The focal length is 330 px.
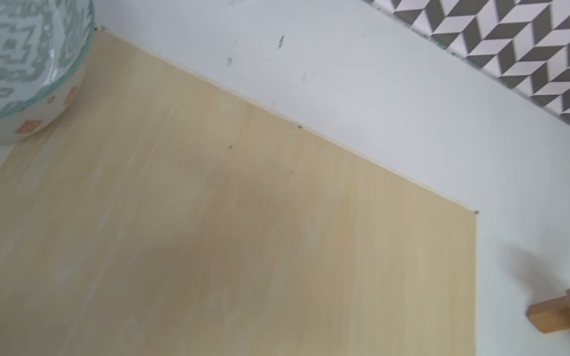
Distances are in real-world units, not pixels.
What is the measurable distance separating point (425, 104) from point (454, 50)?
0.10 meters

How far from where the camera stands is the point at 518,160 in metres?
0.36

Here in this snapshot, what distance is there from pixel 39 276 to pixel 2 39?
0.415 feet

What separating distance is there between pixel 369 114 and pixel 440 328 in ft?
0.56

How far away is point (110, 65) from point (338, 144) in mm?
171

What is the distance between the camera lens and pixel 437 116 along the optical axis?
340 millimetres

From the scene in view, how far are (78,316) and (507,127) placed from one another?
1.425ft

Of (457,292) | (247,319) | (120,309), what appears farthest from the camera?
(457,292)

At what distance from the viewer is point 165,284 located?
17.4 centimetres

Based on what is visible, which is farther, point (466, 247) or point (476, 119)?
point (476, 119)

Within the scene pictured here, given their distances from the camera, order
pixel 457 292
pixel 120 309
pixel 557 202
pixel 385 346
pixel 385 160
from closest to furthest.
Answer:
pixel 120 309
pixel 385 346
pixel 457 292
pixel 385 160
pixel 557 202

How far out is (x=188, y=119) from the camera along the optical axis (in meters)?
0.22

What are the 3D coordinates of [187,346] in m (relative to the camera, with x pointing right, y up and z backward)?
(-0.051, -0.084, -0.165)

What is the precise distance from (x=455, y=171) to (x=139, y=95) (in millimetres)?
273

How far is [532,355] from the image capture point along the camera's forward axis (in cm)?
24.8

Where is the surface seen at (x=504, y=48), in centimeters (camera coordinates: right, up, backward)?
(24.4, 13.4, -38.8)

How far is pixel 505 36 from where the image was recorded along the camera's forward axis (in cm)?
38.0

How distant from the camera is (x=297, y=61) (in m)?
0.29

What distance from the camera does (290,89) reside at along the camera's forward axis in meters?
0.27

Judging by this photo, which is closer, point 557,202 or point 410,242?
point 410,242

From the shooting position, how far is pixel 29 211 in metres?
0.17

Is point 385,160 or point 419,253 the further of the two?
point 385,160

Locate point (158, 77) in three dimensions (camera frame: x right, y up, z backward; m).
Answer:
(-0.087, 0.064, -0.229)
